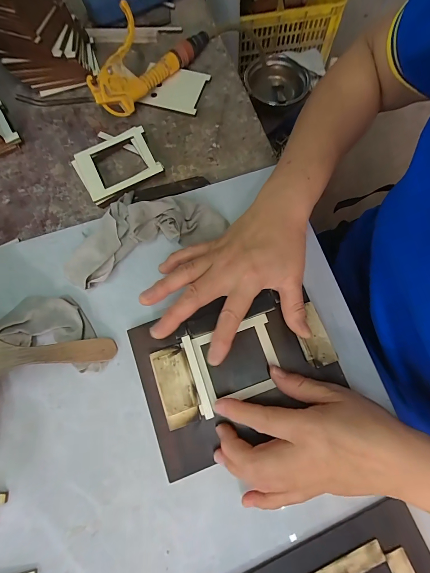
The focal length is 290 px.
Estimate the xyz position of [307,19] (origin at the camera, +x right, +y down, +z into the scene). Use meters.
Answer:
(0.339, -0.967, 1.007)

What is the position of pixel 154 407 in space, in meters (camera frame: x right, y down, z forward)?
(-0.058, 0.118, 0.285)

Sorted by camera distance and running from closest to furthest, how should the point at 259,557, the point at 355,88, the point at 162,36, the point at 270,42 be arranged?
the point at 259,557, the point at 355,88, the point at 162,36, the point at 270,42

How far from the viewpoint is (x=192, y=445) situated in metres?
0.269

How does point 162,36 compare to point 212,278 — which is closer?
point 212,278

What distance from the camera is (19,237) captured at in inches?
14.15

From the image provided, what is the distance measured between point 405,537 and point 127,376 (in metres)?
0.291

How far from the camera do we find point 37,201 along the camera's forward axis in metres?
0.373

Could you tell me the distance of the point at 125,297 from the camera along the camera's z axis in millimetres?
317

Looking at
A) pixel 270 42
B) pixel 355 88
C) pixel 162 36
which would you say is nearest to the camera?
pixel 355 88

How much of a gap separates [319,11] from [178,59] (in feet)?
3.229

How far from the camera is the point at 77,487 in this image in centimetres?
27.9

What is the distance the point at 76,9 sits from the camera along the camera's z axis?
0.479m

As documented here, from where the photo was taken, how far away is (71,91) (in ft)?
1.360

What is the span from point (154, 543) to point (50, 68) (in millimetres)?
546

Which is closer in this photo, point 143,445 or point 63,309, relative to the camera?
point 143,445

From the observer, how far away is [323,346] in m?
0.279

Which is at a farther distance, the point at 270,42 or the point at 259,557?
the point at 270,42

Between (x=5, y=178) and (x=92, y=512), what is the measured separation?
396mm

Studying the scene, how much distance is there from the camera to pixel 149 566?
0.849 feet

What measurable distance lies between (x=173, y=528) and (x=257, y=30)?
53.83 inches

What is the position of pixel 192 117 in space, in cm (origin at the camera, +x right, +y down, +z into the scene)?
(-2.9, -22.7, 38.6)

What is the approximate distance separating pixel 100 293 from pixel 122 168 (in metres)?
0.169
